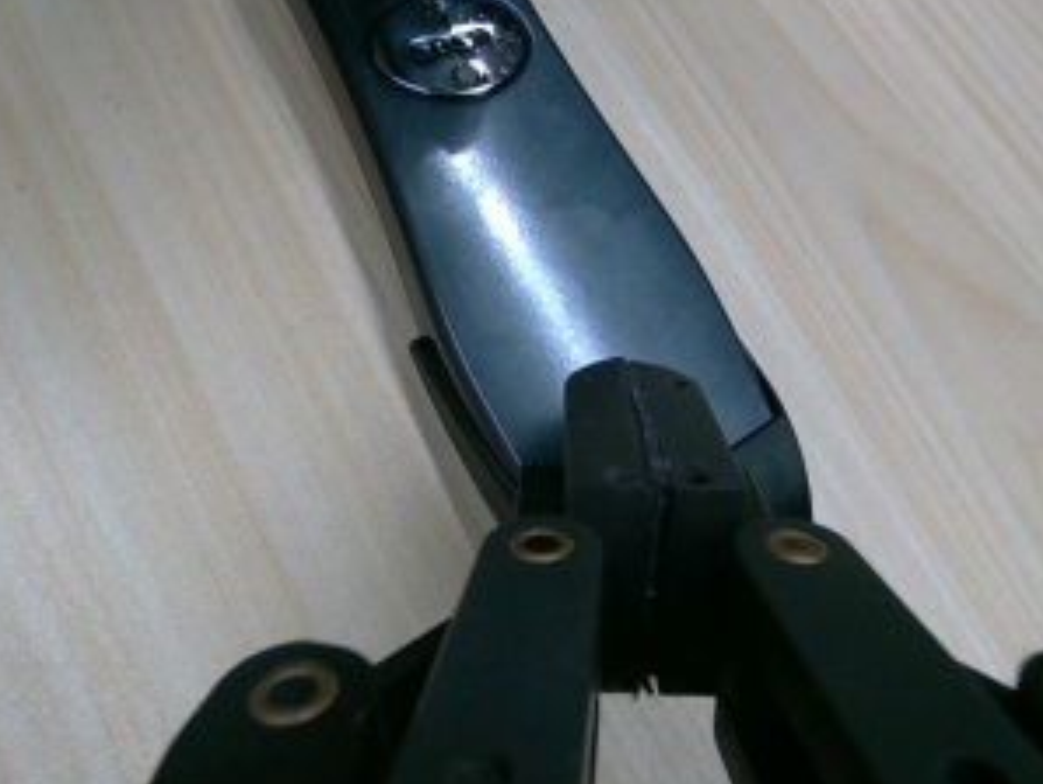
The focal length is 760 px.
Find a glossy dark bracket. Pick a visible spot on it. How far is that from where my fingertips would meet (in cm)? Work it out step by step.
Where the fingertips would meet: at (618, 425), depth ≈ 11.2 cm
Glossy dark bracket: at (558, 285), depth ≈ 12.1 cm
Forward = object depth − fingertip depth = 12.1 − 11.2 = 0.9 cm
Right of the fingertips ≈ -0.9 cm
Down from the fingertips ≈ -2.2 cm
Straight-line distance = √(forward² + right² + down²) = √(0.9² + (-0.9)² + (-2.2)²) = 2.5 cm
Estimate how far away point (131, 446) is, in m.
0.113
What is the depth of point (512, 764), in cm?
4.8
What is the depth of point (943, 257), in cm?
16.4
